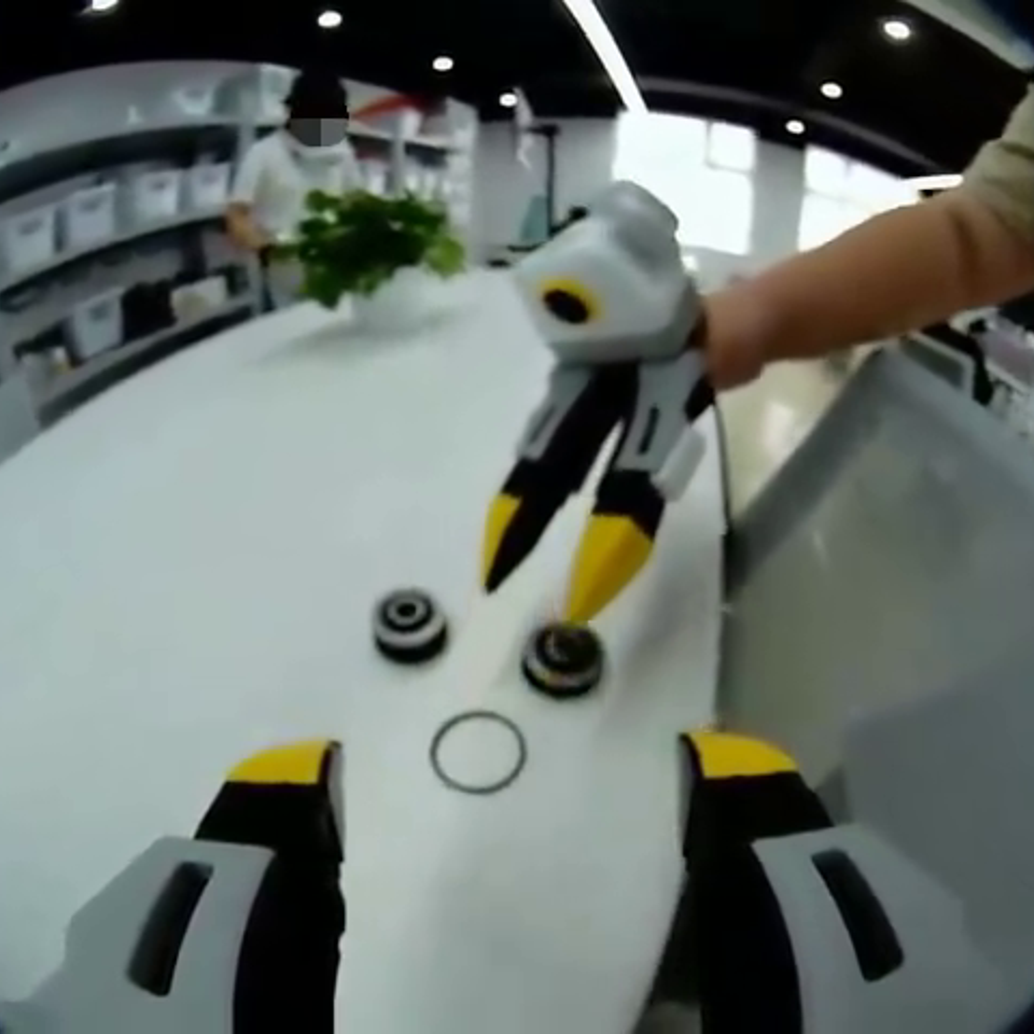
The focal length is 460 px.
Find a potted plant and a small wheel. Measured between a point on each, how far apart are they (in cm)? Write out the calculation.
Potted plant: pixel (367, 248), depth ≈ 65.9 cm
Small wheel: pixel (410, 623), depth ≈ 23.6 cm
Offset in the image plane ≈ 56.4 cm
Depth offset = 65.9 - 23.6 = 42.3 cm
Total distance = √(offset in the image plane² + depth offset²) = √(56.4² + 42.3²) = 70.5 cm
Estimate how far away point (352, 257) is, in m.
0.668
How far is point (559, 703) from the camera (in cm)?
22.0
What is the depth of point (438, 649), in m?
0.242
